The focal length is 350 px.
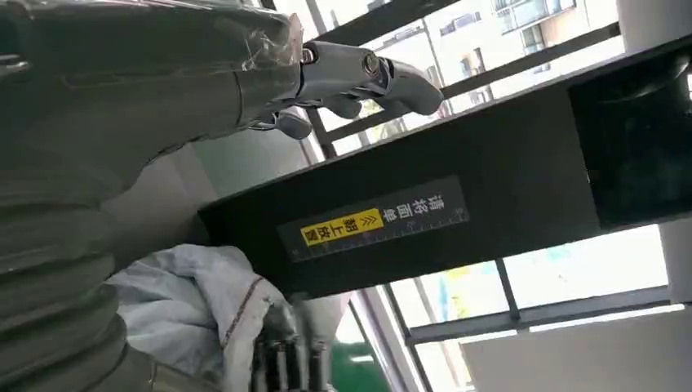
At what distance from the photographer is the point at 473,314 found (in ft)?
8.568

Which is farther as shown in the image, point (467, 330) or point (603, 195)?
point (467, 330)

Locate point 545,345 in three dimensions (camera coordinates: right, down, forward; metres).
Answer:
(1.269, 0.972, 2.274)

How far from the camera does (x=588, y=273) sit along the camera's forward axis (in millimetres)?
2256

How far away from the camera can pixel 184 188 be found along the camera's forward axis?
1.337 ft

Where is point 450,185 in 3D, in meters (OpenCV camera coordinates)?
(0.091, -0.011, 0.328)

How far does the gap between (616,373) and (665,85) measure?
8.737 ft

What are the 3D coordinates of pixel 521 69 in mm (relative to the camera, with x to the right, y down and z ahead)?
(993, -754, 2033)

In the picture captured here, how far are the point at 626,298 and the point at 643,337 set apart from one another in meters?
0.234

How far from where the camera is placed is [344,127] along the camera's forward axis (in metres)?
2.571

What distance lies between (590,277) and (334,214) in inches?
98.80

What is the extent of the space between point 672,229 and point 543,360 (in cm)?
111.3

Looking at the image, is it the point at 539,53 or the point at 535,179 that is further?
the point at 539,53

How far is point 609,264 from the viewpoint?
2.206 meters

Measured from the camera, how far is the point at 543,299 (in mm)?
2369

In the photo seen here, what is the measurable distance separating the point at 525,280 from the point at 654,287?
71.8cm

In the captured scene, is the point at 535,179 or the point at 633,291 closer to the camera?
the point at 535,179

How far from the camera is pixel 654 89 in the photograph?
0.271 metres

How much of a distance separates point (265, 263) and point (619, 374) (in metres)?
2.712

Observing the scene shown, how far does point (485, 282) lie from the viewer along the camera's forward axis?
255.0 centimetres

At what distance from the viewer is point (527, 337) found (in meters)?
2.301
